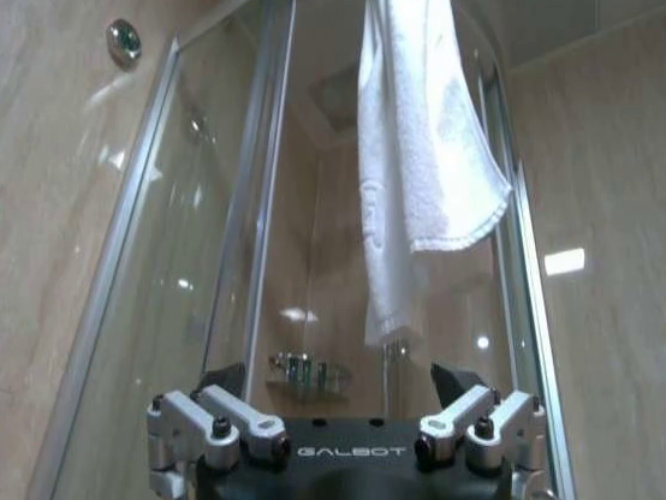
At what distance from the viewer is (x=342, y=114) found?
1367 millimetres

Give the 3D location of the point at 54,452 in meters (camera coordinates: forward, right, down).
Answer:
(0.725, -0.532, 0.291)

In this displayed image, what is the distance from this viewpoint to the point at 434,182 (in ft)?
1.803

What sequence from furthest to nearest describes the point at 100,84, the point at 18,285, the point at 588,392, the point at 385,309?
1. the point at 588,392
2. the point at 100,84
3. the point at 18,285
4. the point at 385,309

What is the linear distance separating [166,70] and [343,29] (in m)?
0.516

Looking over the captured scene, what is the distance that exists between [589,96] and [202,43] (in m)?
1.308

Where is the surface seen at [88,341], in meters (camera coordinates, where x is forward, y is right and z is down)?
(0.808, -0.519, 0.146)

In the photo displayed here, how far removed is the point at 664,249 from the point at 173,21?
152.1cm

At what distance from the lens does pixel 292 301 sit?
1533 mm

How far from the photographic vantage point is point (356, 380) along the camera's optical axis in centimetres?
145.0

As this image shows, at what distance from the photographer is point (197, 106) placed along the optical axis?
1161mm

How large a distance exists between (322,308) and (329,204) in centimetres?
36.7

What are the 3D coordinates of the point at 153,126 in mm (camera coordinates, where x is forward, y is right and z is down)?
(1028, -483, -249)

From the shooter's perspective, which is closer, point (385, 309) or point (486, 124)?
point (385, 309)

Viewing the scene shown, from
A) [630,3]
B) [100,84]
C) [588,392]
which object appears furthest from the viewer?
[630,3]

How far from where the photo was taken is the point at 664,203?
116.7 cm

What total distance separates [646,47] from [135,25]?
164.4 centimetres

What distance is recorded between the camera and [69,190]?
84.3 centimetres

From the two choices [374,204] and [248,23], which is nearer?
[374,204]

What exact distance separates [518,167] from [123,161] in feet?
4.048

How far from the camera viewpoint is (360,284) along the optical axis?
60.53 inches

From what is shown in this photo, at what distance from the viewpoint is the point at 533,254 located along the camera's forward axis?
124.6 cm

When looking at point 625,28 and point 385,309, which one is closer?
point 385,309
